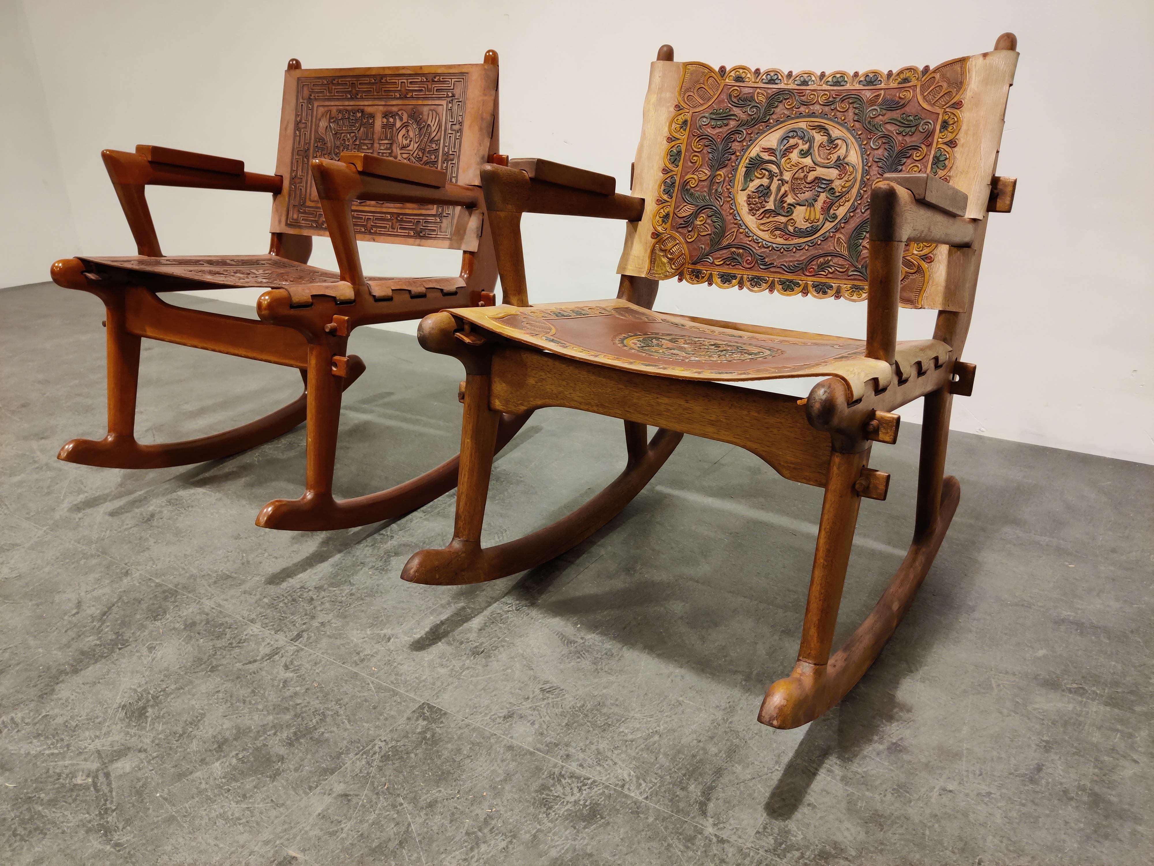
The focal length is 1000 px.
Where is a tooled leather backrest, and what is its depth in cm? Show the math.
Pixel: (805, 172)
Edge pixels: (631, 224), (998, 131)
Span in the image = √((998 - 631)² + (224 - 131)²) = 379 px
Real span ≈ 60.4 cm
Distance = focal length · real span / span in the image = 1000 · 60.4 / 379 = 159.4 cm
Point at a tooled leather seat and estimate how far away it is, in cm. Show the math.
Pixel: (700, 344)
Edge pixels: (454, 313), (942, 369)
Span in the image = √((942 - 454)² + (369 - 313)²) = 491 px
Real span ≈ 65.5 cm
Distance = focal length · real span / span in the image = 1000 · 65.5 / 491 = 133.4 cm
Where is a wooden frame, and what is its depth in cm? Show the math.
Pixel: (725, 409)
Edge pixels: (425, 345), (944, 426)
Span in the image = √((944 - 425)² + (426 - 345)²) = 525 px
Real span ≈ 67.6 cm
Distance = focal length · real span / span in the image = 1000 · 67.6 / 525 = 128.8 cm
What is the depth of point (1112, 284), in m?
2.17
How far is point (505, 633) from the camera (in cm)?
139.2
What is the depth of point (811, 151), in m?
1.58
